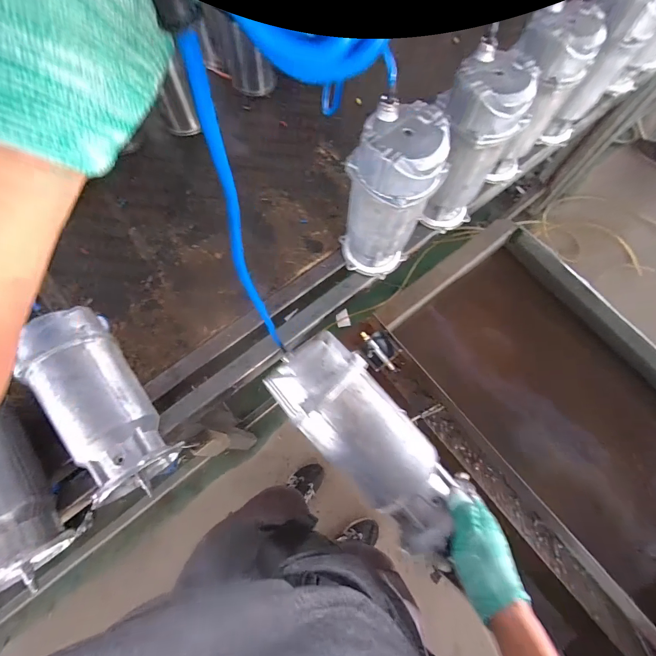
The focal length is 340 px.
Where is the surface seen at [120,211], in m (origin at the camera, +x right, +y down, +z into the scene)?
(-0.450, -0.253, 0.744)

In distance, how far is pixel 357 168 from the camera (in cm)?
50.8

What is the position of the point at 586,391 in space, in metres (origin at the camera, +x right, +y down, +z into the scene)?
(0.650, 0.159, 0.862)

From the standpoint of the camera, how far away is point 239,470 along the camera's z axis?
52.34 inches

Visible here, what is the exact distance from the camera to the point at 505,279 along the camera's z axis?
93.0 centimetres

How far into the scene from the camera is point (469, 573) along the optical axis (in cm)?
38.5

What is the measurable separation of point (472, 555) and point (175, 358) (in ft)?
1.824

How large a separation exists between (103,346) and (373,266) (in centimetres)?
50.5

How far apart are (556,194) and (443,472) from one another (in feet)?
6.185

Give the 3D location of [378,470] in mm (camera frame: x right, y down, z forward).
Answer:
(66, 187, 451)

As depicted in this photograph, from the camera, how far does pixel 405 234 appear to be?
616 millimetres

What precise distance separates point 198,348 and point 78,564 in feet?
3.282

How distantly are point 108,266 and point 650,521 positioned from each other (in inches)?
48.05

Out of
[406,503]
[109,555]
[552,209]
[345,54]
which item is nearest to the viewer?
[345,54]

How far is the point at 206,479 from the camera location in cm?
129.9

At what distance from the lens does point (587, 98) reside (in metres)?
0.787

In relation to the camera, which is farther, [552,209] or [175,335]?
[552,209]

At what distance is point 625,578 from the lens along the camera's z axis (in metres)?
0.705

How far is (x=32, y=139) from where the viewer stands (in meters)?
0.095

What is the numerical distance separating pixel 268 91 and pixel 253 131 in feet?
0.503

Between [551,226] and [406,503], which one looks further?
[551,226]

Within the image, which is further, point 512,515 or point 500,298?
point 500,298

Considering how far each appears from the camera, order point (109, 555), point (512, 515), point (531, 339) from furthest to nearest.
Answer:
point (109, 555) > point (531, 339) > point (512, 515)
